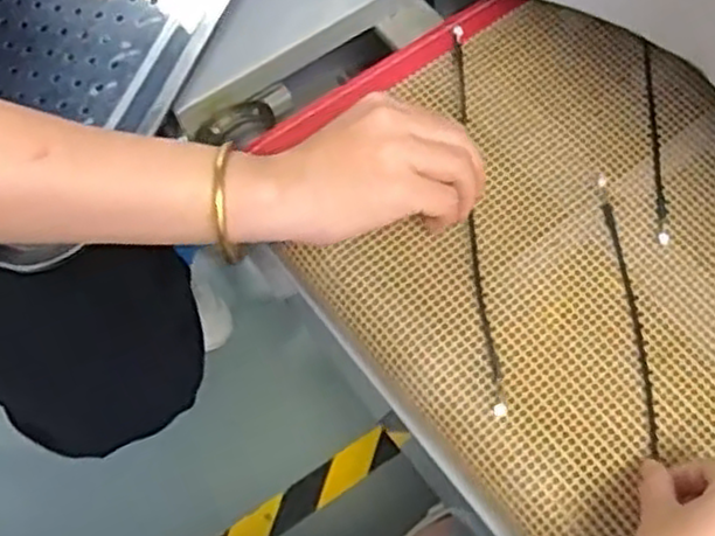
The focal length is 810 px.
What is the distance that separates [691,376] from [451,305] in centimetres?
14.8

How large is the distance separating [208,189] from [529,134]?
0.222m

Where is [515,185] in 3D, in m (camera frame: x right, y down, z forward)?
(0.103, -0.054, 0.518)

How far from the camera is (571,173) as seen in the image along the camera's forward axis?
1.702 feet

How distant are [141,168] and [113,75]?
0.175m

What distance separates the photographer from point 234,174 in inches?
17.37

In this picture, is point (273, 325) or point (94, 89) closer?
point (94, 89)

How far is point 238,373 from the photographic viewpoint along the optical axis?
116.3cm

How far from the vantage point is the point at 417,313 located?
1.620 ft

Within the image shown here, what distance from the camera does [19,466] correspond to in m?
1.166

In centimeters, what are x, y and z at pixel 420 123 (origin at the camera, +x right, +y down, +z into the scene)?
(3.6, -8.1, 45.2)

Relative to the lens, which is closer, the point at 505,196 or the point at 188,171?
the point at 188,171

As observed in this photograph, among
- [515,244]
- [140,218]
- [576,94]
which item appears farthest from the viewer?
[576,94]

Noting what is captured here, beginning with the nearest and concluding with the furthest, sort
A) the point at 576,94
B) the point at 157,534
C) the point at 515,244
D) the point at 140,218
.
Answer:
the point at 140,218 < the point at 515,244 < the point at 576,94 < the point at 157,534

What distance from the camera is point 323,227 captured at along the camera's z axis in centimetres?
44.8

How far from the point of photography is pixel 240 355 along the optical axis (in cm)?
116.5

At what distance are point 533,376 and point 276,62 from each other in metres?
0.281

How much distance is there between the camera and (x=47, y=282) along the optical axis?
62.8 cm

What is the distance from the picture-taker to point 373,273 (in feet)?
1.644

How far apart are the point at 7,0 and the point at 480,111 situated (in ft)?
1.178

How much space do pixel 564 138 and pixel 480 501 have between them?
243mm

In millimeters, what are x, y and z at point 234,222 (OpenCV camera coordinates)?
(-63, -24, 441)

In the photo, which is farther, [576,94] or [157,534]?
[157,534]
